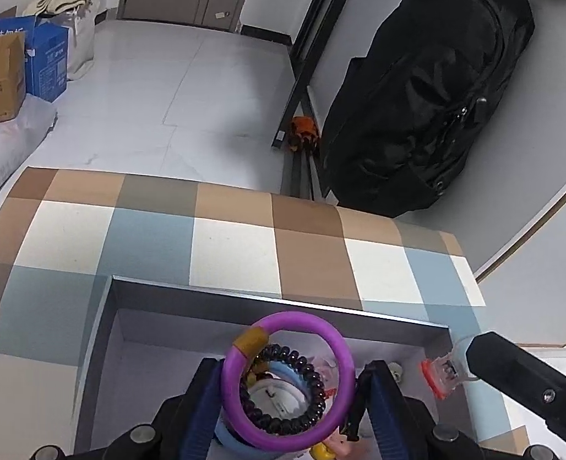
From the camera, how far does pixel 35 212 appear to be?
210mm

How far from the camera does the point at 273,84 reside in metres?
1.58

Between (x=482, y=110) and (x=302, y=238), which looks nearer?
(x=302, y=238)

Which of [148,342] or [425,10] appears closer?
[148,342]

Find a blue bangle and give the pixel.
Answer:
(238, 448)

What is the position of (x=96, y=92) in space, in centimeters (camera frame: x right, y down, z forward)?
(-72.8, -57.3, 112.0)

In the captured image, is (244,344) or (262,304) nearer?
(244,344)

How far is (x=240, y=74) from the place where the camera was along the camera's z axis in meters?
1.56

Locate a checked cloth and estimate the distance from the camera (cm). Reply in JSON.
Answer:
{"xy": [233, 241], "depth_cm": 25.4}

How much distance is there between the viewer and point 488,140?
1.443ft

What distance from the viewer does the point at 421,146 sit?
44.2 centimetres

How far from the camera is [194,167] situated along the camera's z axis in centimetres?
97.6

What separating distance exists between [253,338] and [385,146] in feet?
1.38

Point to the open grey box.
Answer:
[271,306]

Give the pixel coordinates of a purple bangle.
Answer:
[293, 321]

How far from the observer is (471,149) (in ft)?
1.56

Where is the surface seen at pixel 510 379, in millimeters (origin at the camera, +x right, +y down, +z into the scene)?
(86, 52, 97)

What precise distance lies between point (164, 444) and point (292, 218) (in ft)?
0.77

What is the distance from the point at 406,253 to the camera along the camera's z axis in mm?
308

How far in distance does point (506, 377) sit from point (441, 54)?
0.40 meters

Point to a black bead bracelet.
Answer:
(310, 409)

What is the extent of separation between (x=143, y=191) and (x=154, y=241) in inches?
2.07

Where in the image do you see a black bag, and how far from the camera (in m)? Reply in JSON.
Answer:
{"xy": [425, 98], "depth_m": 0.397}
